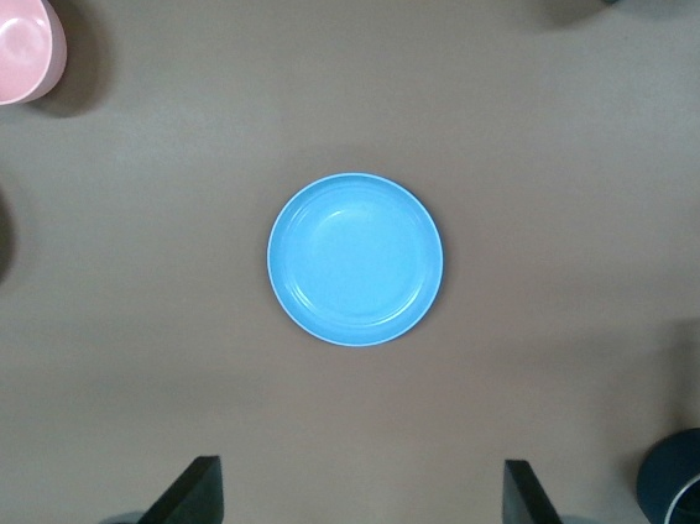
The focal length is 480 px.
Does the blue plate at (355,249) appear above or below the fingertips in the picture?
above
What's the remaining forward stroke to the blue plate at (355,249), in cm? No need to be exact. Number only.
40
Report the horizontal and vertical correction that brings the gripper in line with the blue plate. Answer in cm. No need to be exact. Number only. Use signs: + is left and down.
4, -7
